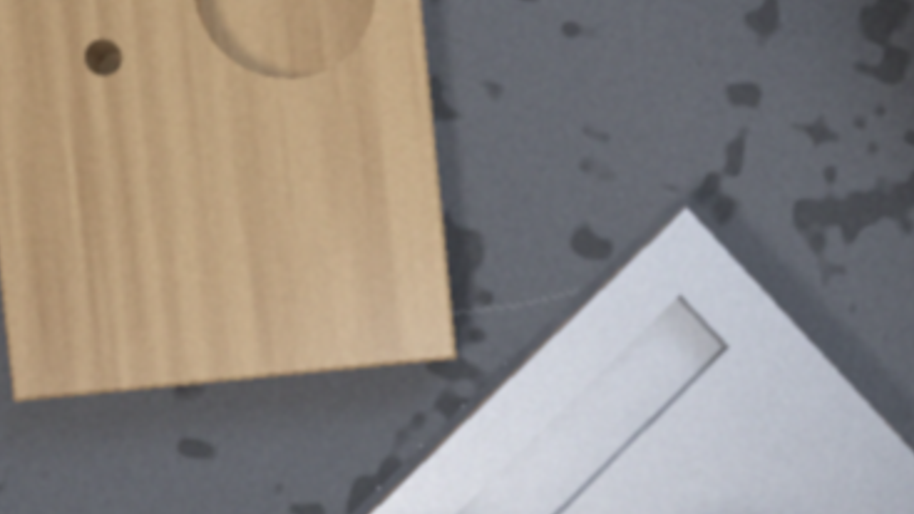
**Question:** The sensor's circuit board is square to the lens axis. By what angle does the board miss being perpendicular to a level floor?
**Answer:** 85 deg

